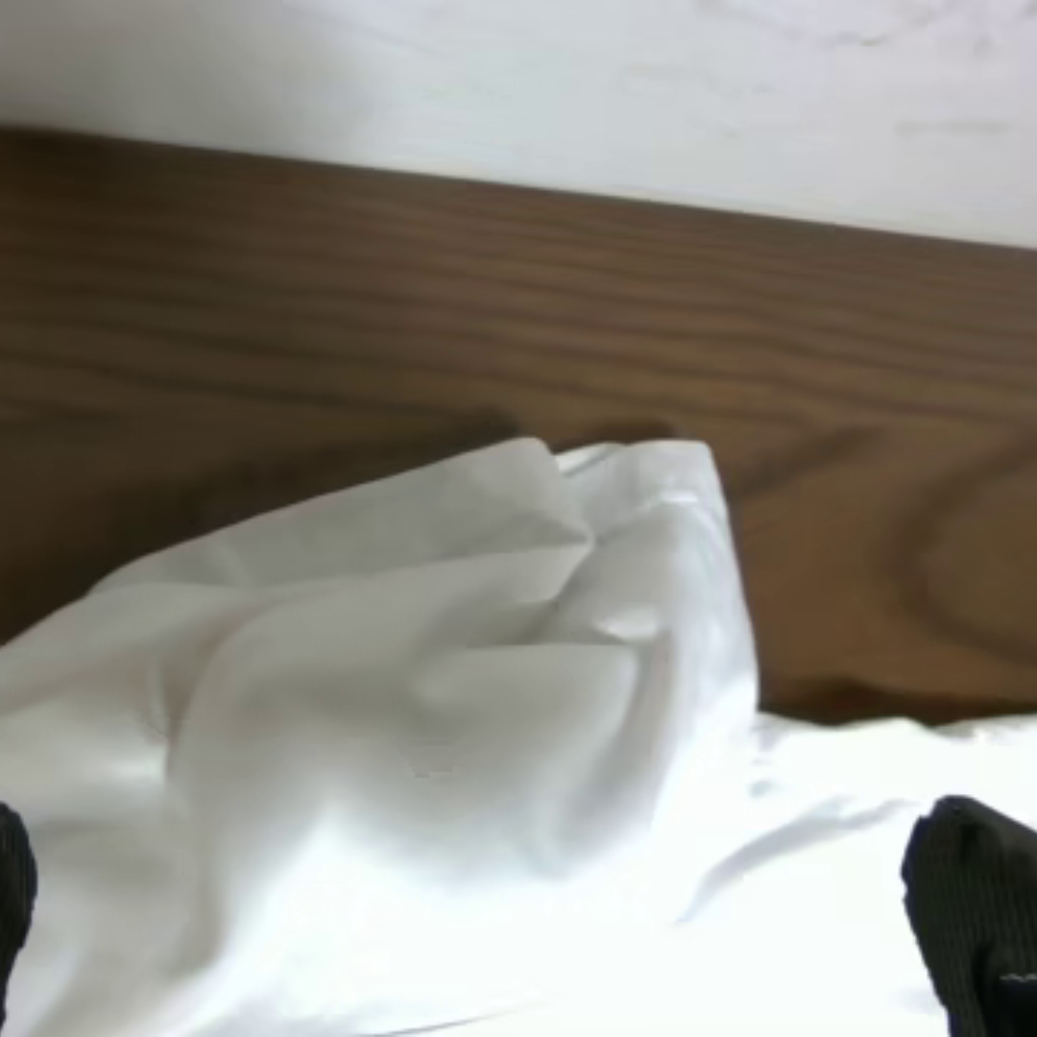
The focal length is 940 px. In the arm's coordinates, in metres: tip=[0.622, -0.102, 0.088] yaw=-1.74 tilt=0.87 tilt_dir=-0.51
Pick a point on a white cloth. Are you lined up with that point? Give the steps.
White cloth: at (413, 793)
Where the gripper would land, going straight down: (321, 852)
Error right in the image ≈ 0.015 m
Error up in the image ≈ 0.010 m
Image right, in the arm's axes = (cos(yaw), sin(yaw)) = (cos(-1.74), sin(-1.74)) = (-0.168, -0.986)
Image up, in the arm's axes = (-sin(yaw), cos(yaw)) = (0.986, -0.168)
Move = error right · image right + error up · image up = 0.015 · (-0.168, -0.986) + 0.010 · (0.986, -0.168) = (0.007, -0.016) m
Target = tip + move = (0.622, -0.102) + (0.007, -0.016) = (0.629, -0.118) m
Length of the move = √(0.007² + (-0.016)²) = 0.017 m
Lined up (within 0.02 m)? 0.017 < 0.02, so yes
